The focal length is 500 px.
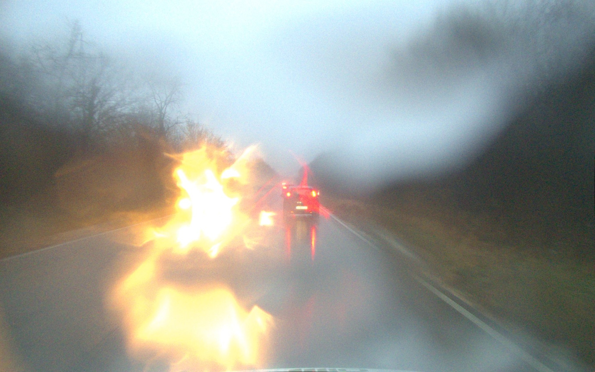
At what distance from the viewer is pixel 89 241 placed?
1343 cm

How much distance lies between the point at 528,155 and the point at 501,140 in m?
0.93

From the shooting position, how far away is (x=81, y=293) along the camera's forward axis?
6.96 meters

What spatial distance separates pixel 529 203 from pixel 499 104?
3.63m

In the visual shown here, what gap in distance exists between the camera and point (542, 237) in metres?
14.9

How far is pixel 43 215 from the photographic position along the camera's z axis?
61.1 ft

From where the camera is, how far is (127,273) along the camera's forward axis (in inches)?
336

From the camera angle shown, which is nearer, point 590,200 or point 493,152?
point 590,200

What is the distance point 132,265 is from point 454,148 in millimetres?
14025

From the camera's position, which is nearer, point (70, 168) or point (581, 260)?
point (581, 260)

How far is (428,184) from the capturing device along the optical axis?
79.3 feet

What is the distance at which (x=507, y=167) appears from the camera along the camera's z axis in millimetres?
16402

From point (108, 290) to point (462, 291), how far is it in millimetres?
5160

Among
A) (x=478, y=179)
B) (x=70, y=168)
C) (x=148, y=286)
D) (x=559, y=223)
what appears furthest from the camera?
(x=70, y=168)

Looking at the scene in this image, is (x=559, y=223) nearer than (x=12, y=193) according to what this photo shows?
Yes

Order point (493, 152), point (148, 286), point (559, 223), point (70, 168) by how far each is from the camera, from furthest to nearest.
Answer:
point (70, 168)
point (493, 152)
point (559, 223)
point (148, 286)

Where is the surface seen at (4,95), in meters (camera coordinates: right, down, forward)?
(-10.31, -2.91, 17.33)

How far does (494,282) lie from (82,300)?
232 inches

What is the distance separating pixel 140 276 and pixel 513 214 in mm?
12384

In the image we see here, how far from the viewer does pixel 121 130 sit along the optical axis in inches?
1267

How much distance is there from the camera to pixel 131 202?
29.3 m

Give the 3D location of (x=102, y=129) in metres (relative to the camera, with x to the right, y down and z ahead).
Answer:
(-12.92, -3.32, 32.39)

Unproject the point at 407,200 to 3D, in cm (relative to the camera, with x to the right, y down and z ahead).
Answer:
(644, 103, 3064)
